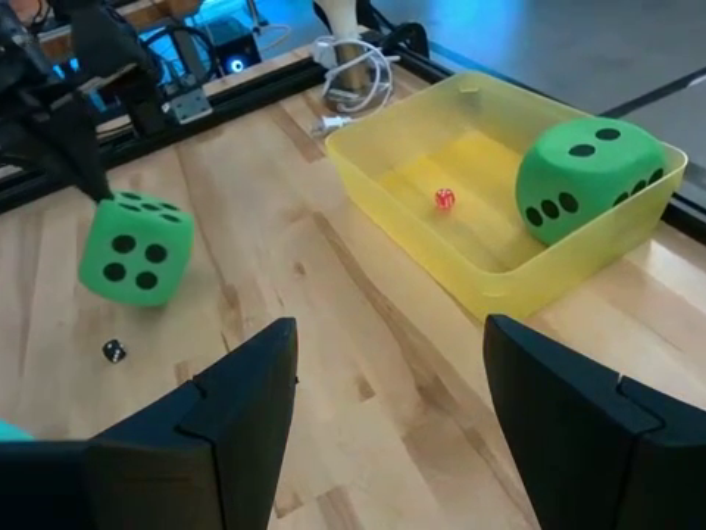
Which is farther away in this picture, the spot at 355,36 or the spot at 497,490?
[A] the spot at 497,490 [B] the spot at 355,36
B
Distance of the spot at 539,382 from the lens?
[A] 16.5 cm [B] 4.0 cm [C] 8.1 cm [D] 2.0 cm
C
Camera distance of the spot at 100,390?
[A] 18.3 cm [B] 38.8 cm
B
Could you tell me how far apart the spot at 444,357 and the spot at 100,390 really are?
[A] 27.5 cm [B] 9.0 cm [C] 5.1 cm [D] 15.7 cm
A
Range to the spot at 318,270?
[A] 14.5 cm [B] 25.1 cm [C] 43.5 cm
C
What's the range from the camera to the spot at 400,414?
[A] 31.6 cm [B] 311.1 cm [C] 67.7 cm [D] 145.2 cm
A
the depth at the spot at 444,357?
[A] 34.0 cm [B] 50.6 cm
A
